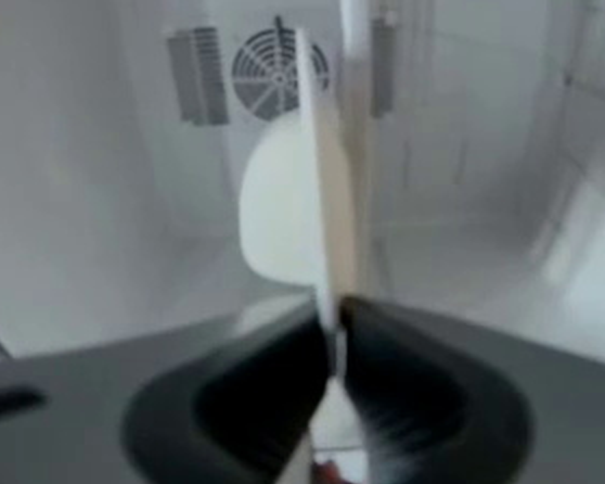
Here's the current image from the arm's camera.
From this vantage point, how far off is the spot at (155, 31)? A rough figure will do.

The camera is 22 cm from the spot at (155, 31).

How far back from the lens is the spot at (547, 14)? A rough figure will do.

19 cm or so.

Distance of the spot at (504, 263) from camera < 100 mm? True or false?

false

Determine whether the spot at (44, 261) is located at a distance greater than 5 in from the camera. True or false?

true

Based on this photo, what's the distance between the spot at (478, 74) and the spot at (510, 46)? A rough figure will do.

I'd say 4 cm.

